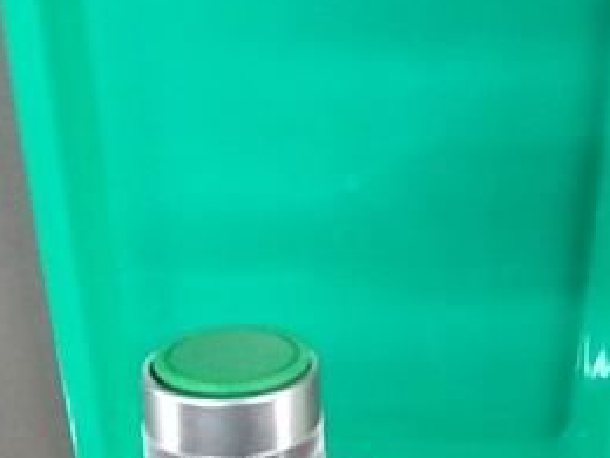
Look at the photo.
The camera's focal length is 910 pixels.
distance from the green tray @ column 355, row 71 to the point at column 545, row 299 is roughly 0.138 meters
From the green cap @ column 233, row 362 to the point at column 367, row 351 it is 0.295 meters.
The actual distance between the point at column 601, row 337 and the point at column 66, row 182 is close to 0.244 meters.
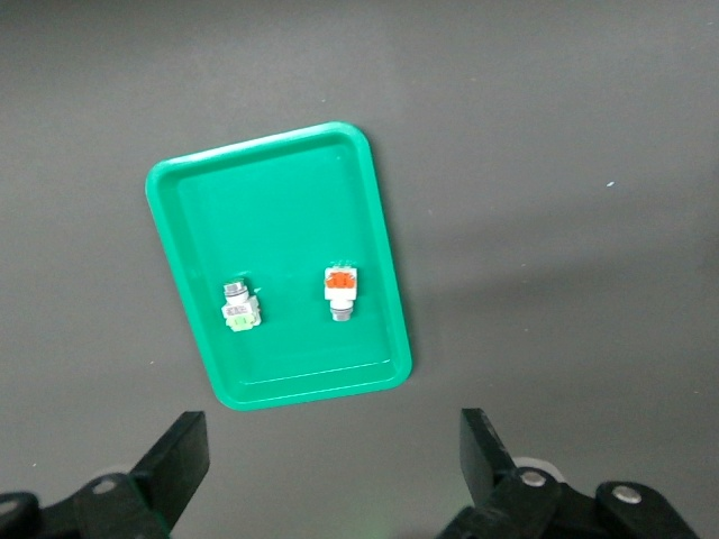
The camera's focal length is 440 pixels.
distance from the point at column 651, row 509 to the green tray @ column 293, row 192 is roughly 0.473 meters
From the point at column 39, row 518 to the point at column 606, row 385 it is 0.622 meters.
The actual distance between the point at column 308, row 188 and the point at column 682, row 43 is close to 0.427 meters.
